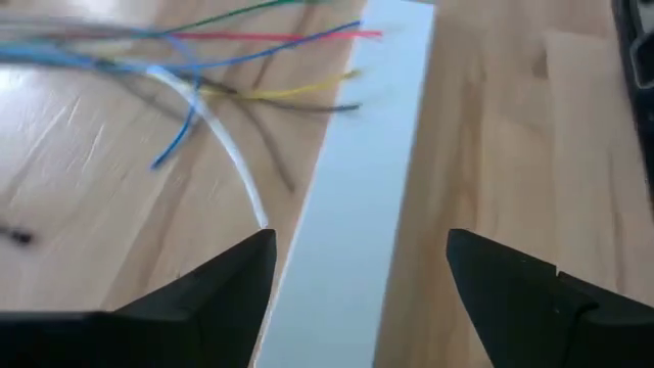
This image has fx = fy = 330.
What's the along-axis gap between the gripper tips and the white cover strip at 358,204?
7.2 cm
